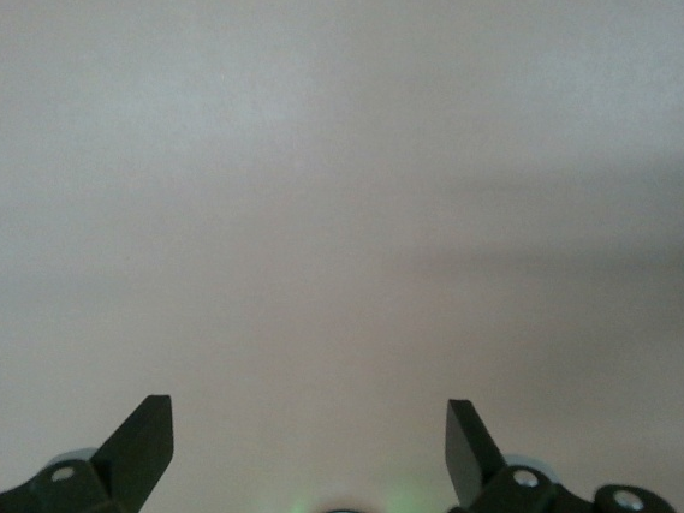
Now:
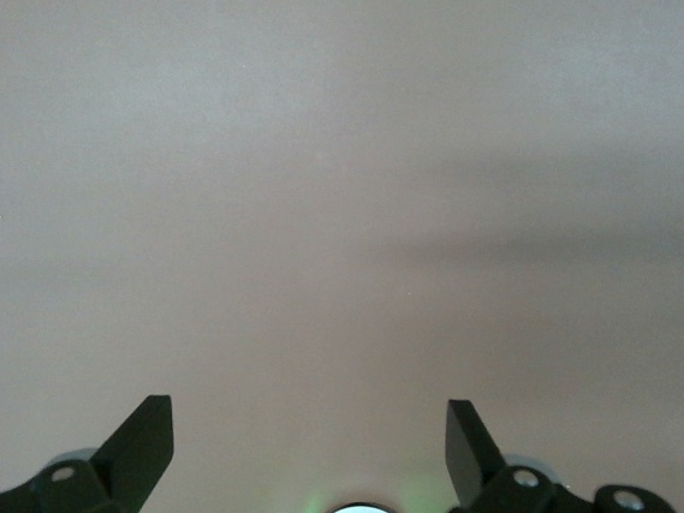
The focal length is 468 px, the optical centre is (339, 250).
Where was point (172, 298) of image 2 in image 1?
[156, 304]
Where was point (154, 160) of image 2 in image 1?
[137, 168]
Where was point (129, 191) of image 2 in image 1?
[113, 199]
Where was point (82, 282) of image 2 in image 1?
[68, 289]
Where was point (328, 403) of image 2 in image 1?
[310, 408]
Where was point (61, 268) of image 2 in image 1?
[48, 275]
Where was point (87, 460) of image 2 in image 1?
on the gripper
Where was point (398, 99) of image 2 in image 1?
[373, 106]
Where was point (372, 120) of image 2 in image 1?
[348, 128]
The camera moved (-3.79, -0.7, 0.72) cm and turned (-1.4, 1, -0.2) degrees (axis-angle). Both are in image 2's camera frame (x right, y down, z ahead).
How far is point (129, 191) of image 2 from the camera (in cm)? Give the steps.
Match in image 1: (113, 199)
Lens distortion: small
Without the rotation = (113, 199) rotated by (1.4, -1, 0.2) degrees = (102, 186)
Disparity in x = 102 - 129 = -27 px
Pixels from centre = 102 - 339 = -237 px
Depth = (focal length * move right - pixels from centre * move ahead) / disparity = (468 * (-3.79) - (-237) * 0.72) / (-27) = (-1773.72 - (-170.64)) / (-27) = -1603.08 / (-27) = 59.4 cm
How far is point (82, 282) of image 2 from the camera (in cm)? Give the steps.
Match in image 1: (68, 289)
Lens distortion: small
Without the rotation = (68, 289) rotated by (1.4, -1, 0.2) degrees = (57, 277)
Disparity in x = 57 - 82 = -25 px
Pixels from centre = 57 - 339 = -282 px
Depth = (focal length * move right - pixels from centre * move ahead) / disparity = (468 * (-3.79) - (-282) * 0.72) / (-25) = (-1773.72 - (-203.04)) / (-25) = -1570.68 / (-25) = 62.8 cm
